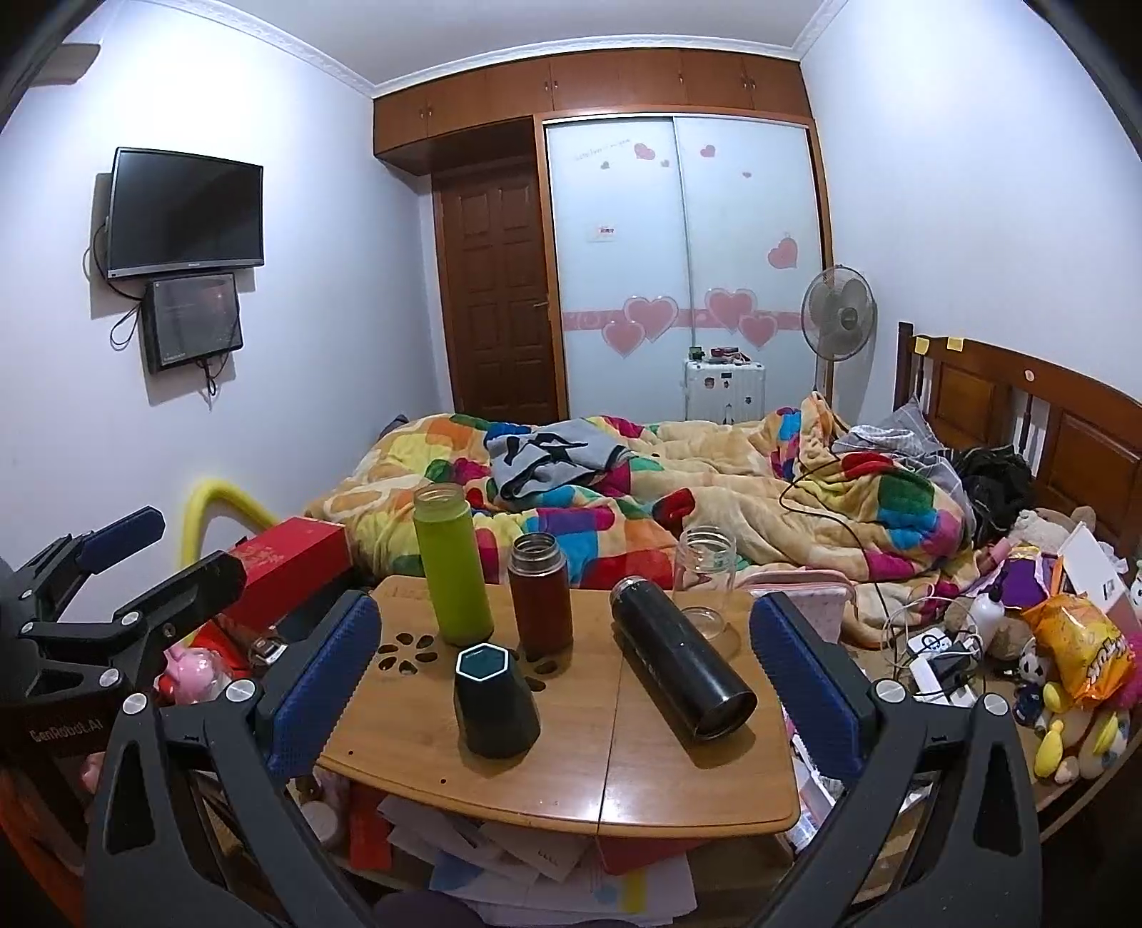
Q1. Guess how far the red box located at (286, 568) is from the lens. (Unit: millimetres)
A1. 647 millimetres.

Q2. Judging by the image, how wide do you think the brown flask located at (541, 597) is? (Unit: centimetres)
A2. 5.9 centimetres.

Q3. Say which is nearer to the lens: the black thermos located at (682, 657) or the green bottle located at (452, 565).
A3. The black thermos.

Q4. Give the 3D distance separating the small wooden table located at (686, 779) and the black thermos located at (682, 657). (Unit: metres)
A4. 0.113 metres.

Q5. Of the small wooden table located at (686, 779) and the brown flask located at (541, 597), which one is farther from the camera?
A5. The brown flask.

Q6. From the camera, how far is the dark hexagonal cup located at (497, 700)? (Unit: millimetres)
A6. 316 millimetres.

